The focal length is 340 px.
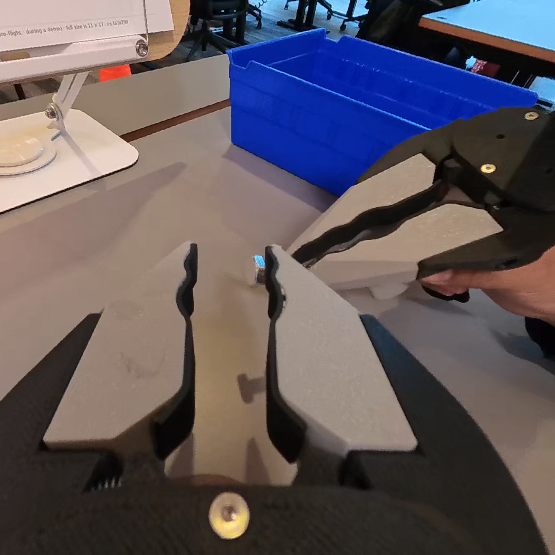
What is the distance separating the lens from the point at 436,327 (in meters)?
0.295

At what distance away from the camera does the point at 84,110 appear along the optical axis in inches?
16.83

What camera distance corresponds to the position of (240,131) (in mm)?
417

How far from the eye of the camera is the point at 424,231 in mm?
180

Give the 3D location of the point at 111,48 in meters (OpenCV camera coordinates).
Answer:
(-0.133, -0.180, 0.253)

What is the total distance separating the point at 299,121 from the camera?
1.190 feet

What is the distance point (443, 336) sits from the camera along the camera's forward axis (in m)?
0.291

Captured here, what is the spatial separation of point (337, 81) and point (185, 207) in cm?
32.9

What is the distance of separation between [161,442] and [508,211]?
7.17 inches

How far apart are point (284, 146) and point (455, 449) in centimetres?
37.6

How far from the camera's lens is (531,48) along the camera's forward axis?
1.337 meters

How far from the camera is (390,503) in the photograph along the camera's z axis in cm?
5.4

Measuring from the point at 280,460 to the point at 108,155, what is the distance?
1.161 ft

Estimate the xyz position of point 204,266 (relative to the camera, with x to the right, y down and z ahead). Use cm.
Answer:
(-6.6, -0.9, 28.7)

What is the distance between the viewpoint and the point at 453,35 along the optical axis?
1521 millimetres

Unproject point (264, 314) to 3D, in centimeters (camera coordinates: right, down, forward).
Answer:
(-1.4, 2.9, 26.6)
